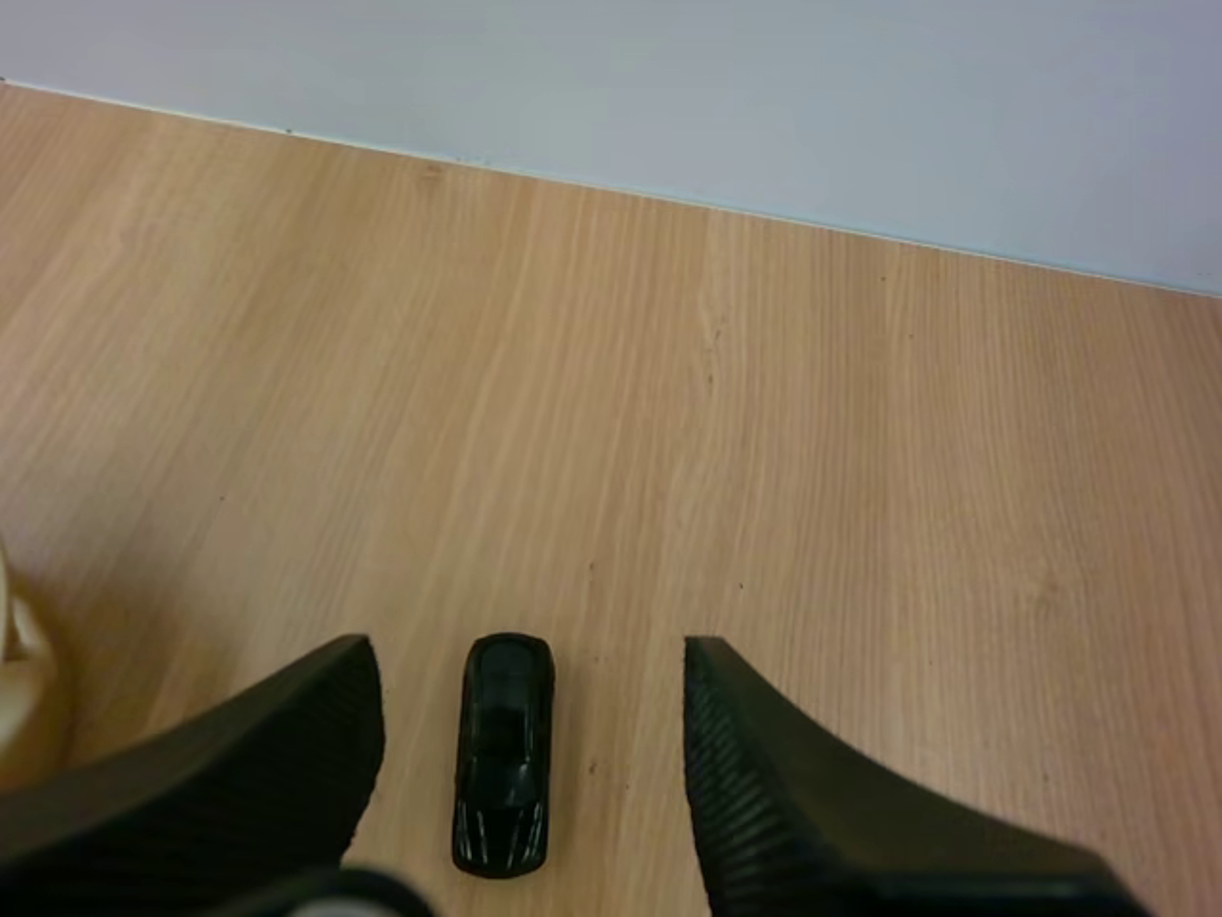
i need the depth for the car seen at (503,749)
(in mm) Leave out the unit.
212
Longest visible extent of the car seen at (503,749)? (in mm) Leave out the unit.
68
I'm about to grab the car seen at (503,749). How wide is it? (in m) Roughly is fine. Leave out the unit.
0.03
